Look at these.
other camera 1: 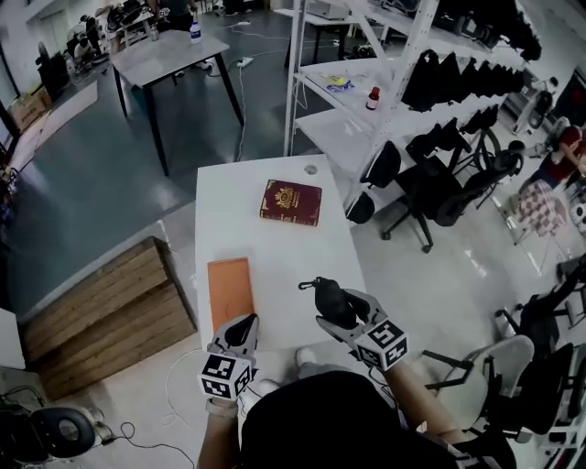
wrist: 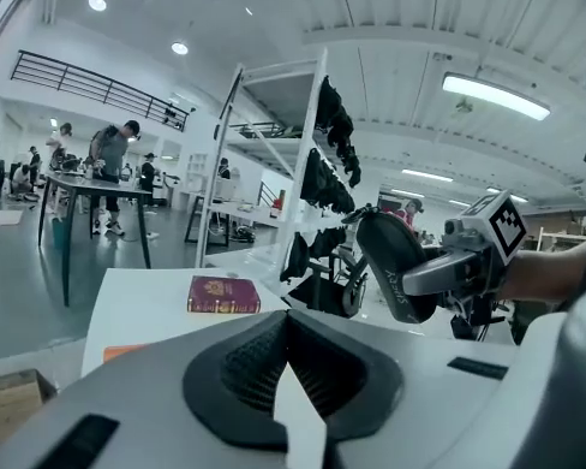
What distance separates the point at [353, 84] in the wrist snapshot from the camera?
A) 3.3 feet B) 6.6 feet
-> B) 6.6 feet
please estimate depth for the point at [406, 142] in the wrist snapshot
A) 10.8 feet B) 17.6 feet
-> A) 10.8 feet
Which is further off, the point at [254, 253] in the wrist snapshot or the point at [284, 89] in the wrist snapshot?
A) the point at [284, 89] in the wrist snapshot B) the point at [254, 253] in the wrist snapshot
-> B) the point at [254, 253] in the wrist snapshot
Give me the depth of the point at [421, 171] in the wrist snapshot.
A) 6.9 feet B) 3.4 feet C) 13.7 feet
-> C) 13.7 feet
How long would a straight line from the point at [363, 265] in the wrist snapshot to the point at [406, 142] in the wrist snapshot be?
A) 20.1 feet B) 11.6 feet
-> B) 11.6 feet
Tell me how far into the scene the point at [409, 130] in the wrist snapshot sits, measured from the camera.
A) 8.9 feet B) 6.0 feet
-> A) 8.9 feet
